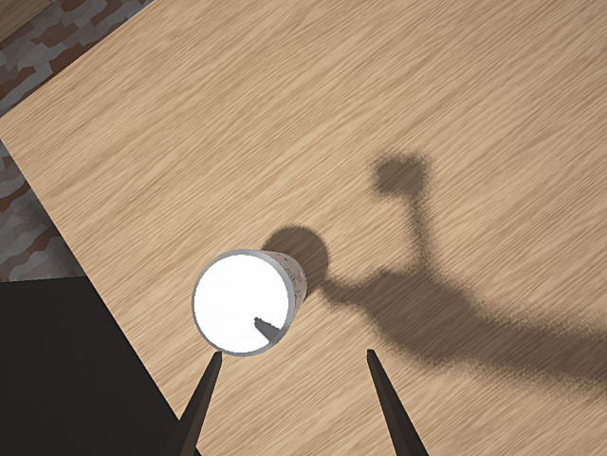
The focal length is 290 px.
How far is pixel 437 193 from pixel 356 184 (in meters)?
0.08

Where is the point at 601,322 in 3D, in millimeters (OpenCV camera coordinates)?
(278, 88, 275)

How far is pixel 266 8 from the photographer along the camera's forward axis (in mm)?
332

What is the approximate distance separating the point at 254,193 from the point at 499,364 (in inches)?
11.42

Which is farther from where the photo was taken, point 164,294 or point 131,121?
point 131,121

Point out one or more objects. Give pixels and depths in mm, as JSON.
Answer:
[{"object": "can", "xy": [248, 300], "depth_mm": 179}]

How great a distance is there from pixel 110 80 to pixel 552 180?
485 mm

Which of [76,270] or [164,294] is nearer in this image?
[164,294]

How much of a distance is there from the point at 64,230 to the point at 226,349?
10.65 inches

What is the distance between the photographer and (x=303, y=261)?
0.987 feet

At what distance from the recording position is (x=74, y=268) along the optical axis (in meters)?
0.96

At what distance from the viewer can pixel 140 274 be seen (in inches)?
12.30

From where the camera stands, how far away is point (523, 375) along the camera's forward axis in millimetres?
275

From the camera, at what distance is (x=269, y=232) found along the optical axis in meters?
0.31

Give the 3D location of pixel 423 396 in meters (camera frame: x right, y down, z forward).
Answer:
(0.114, 0.160, 0.280)

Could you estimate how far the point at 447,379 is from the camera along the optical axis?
28.0cm

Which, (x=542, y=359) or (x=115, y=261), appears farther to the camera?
(x=115, y=261)

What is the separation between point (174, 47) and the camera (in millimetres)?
336
